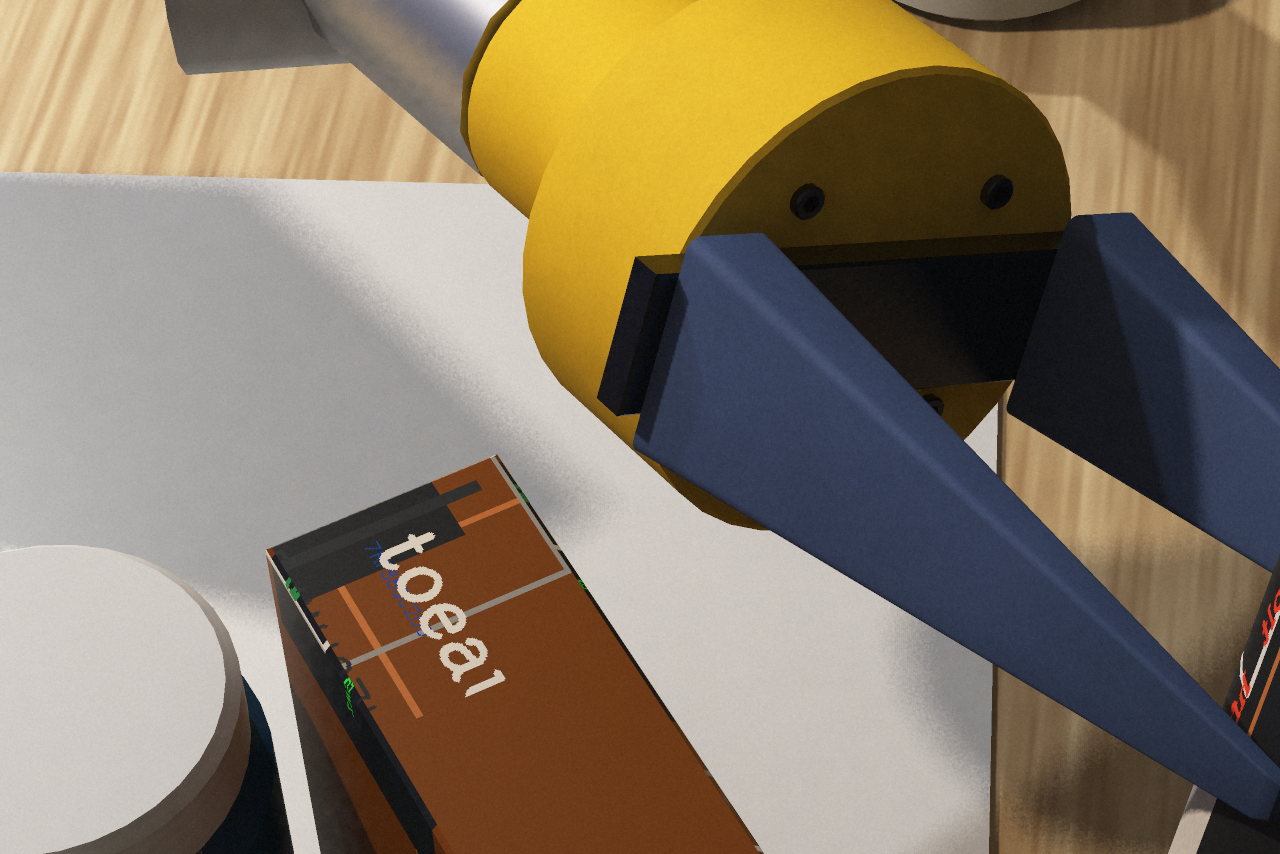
The z-distance from the camera to point (719, 232) is 49.2 cm.
Point (770, 727) is at a depth of 69.7 cm.
Point (932, 19) and point (290, 674) are 34.3 cm apart.
Taking point (1170, 650) as the reference, point (932, 19) is farther away by 12.1 cm.
The picture puts point (176, 747) at a depth of 51.1 cm.
Looking at point (1274, 664) and point (290, 674), the one further back is point (290, 674).
The vector from point (719, 232) to point (1170, 650) has a length of 24.3 cm.
